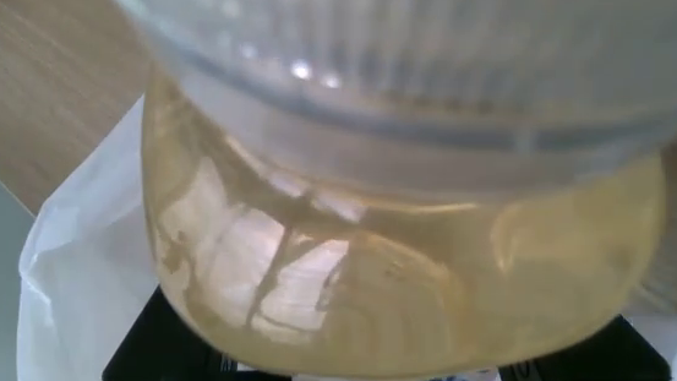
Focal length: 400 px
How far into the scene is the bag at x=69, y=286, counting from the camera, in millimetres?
That's 184 millimetres.
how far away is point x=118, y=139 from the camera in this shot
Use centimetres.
Close to 19.0 centimetres.
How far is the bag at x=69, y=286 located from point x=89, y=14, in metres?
Looks like 0.301 metres.
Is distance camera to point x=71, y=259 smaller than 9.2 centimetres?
No
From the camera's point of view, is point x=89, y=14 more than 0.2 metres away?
Yes
